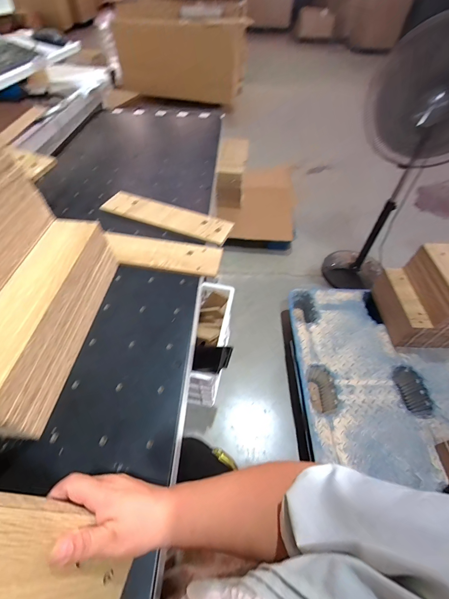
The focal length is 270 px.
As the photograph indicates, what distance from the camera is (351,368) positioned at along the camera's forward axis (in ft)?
4.13

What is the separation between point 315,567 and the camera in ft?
0.62

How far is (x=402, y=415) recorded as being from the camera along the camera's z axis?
115.6 cm

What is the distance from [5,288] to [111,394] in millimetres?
243

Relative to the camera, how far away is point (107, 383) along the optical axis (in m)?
0.47

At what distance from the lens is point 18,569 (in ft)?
0.66

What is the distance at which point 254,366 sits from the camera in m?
1.52

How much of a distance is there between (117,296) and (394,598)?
56.0 cm

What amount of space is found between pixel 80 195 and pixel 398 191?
135.4 cm

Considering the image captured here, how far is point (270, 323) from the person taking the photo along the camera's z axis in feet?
5.17

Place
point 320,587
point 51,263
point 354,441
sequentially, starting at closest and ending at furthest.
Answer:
point 320,587 → point 51,263 → point 354,441

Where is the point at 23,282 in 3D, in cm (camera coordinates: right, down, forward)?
(-33.0, -2.7, 44.0)

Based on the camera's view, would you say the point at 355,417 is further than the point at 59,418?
Yes

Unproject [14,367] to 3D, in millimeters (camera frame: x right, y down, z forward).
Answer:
(-283, 91, 362)

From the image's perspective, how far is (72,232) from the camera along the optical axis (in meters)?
0.51

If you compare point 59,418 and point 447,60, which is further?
point 447,60

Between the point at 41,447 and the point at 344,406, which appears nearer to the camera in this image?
the point at 41,447

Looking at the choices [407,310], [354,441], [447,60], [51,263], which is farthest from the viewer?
[407,310]

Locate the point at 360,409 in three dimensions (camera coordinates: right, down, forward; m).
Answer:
(0.594, 0.481, 1.170)

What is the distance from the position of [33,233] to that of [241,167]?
1604mm

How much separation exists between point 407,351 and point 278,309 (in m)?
0.68

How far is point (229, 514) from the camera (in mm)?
291

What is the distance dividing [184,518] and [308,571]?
0.468 feet
